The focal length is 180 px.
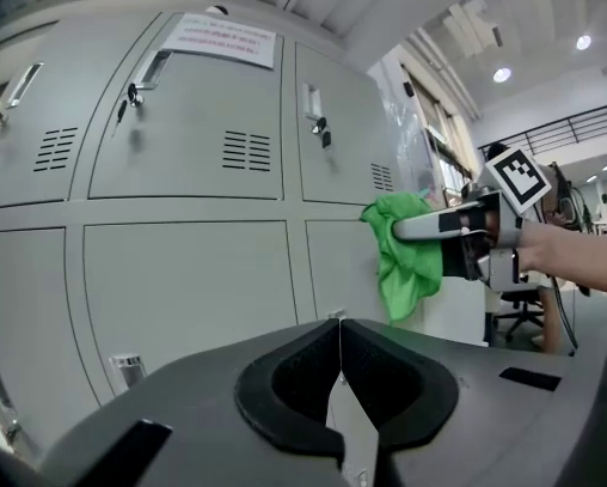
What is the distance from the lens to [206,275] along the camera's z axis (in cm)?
21.0

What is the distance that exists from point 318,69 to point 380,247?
0.44 meters

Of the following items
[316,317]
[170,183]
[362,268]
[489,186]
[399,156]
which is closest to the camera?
[489,186]

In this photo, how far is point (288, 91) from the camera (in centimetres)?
28.4

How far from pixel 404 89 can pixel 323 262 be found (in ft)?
8.14

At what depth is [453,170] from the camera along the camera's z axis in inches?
105.72

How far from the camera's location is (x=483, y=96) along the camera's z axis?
2.67 m

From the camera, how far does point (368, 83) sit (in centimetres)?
40.8

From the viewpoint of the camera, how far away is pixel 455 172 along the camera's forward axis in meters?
2.75

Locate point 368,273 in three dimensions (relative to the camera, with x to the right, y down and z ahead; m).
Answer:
(0.122, 0.058, 0.325)

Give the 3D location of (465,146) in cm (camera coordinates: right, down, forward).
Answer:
(458.0, -280.3, 350.9)

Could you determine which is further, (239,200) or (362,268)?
(362,268)

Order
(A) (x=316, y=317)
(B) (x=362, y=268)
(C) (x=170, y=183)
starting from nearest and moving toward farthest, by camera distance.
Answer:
(C) (x=170, y=183) → (A) (x=316, y=317) → (B) (x=362, y=268)

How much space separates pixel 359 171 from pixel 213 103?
11.45 inches

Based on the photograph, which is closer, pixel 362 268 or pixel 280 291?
pixel 280 291

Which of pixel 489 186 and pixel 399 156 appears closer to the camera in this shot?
pixel 489 186

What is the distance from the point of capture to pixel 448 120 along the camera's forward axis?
3.46 metres

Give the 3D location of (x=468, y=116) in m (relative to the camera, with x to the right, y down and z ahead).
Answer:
(5.209, -4.135, 3.532)

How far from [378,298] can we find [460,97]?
6.41 metres

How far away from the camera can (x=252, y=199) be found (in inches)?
9.63

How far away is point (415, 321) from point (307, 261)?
13.12 inches

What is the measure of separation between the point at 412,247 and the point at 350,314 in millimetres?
168

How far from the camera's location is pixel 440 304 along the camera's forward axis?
16.31 inches
